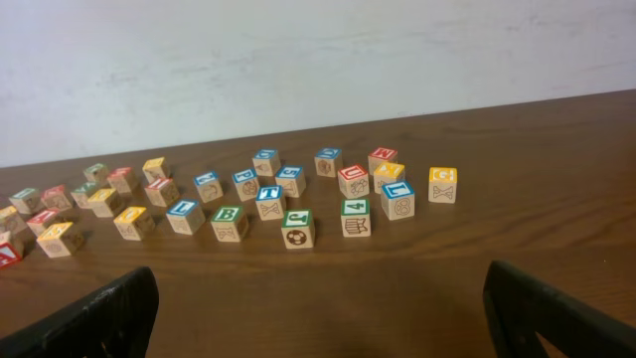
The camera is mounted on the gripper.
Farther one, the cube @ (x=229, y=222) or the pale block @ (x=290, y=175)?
The pale block
